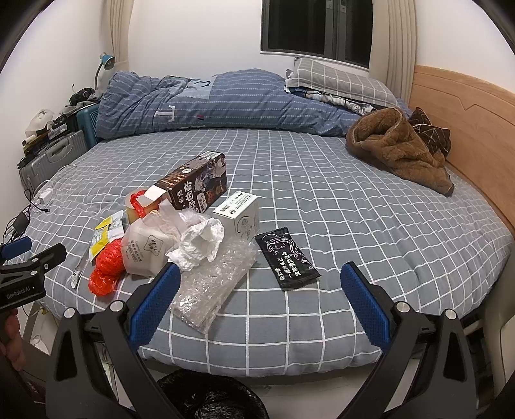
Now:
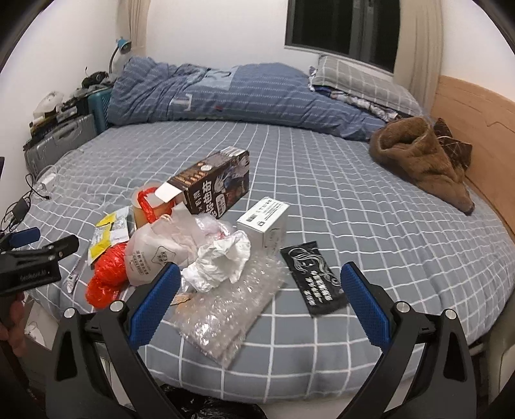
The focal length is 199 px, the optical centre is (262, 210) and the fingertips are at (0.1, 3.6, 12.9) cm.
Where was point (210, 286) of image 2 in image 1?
[192, 264]
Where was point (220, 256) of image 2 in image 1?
[197, 237]
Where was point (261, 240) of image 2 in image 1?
[233, 226]
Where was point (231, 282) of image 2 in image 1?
[209, 260]
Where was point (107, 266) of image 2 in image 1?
[107, 258]
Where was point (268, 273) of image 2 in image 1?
[240, 253]
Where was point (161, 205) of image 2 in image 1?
[150, 204]
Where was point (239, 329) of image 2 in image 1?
[217, 299]
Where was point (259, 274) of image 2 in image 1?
[233, 253]
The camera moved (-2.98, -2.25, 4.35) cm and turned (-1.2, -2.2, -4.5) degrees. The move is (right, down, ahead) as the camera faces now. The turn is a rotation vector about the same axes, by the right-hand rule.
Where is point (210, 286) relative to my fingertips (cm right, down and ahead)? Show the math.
In image 1: (192, 264)
Lens distortion: small
With the camera's turn undone = (192, 264) rotated by (1.2, 2.2, 4.5) degrees = (197, 254)
Disparity in y = 254 - 286 = -32 px
Pixels from centre = 254 - 210 = 44 px
Depth = (focal length · move down - pixels from centre · move ahead) / disparity = (199 · (-2.25) - 44 · 4.35) / (-32) = (-447.75 - 191.4) / (-32) = -639.15 / (-32) = 20.0 cm
Right of the camera ≈ -5.7 cm
Down from the camera ≈ 8.3 cm
From the fingertips = (right, down, depth) - fingertips = (-5.7, 8.3, 20.0) - (0.1, 3.6, 12.9) = (-5.8, 4.7, 7.1) cm
Between the fingers? no
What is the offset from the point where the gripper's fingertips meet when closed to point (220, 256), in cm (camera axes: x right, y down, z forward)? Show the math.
In image 1: (197, 237)
Lens distortion: small
With the camera's turn undone = (197, 237) rotated by (1.2, 2.2, 4.5) degrees = (204, 228)
Disparity in y = 228 - 256 = -28 px
Pixels from centre = 228 - 210 = 18 px
Depth = (focal length · move down - pixels from centre · move ahead) / disparity = (199 · (-2.25) - 18 · 4.35) / (-28) = (-447.75 - 78.3) / (-28) = -526.05 / (-28) = 18.8 cm
Right of the camera ≈ -4.1 cm
Down from the camera ≈ 4.6 cm
From the fingertips = (right, down, depth) - fingertips = (-4.1, 4.6, 18.8) - (0.1, 3.6, 12.9) = (-4.2, 1.0, 5.9) cm
Between the fingers? no
